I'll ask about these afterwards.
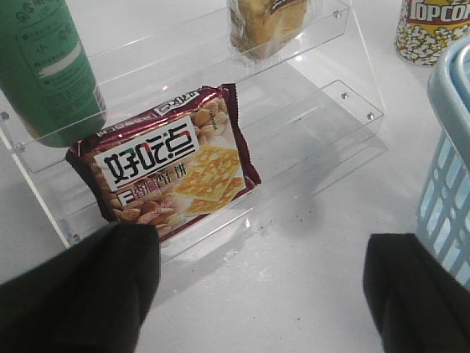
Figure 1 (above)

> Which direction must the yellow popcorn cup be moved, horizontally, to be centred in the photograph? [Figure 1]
left
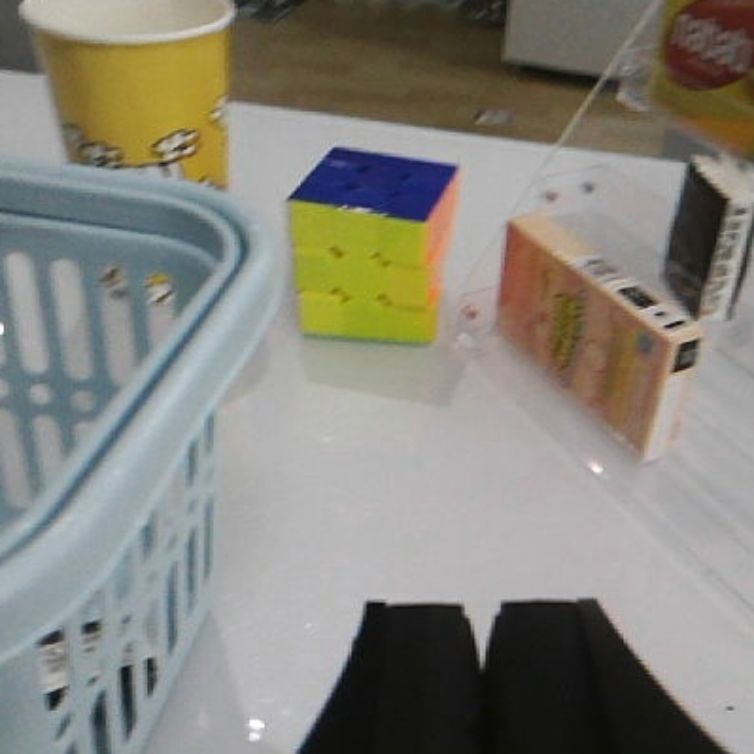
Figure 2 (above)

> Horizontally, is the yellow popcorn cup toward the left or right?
left
